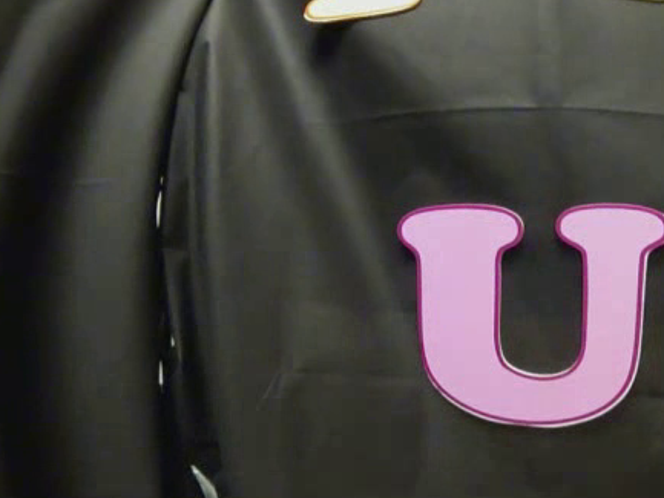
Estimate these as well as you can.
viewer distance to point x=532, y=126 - 51 cm.
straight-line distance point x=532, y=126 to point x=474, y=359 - 31 cm.
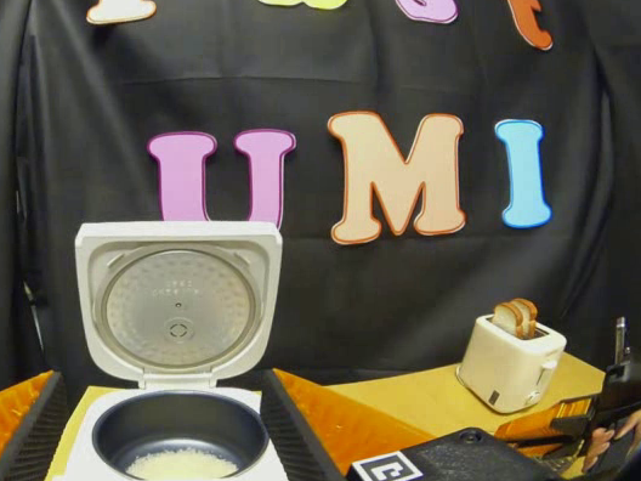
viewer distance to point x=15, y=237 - 59 cm.
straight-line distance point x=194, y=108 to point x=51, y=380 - 73 cm.
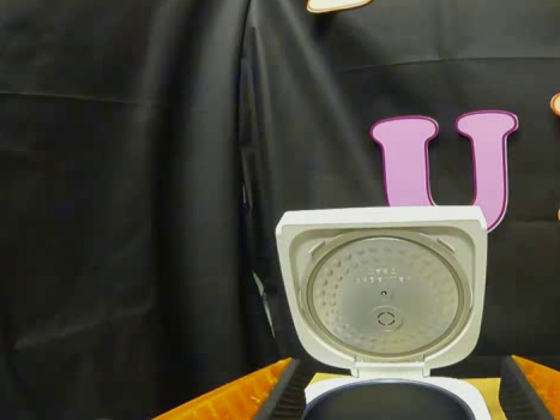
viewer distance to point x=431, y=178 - 71 cm.
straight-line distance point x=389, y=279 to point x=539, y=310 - 45 cm.
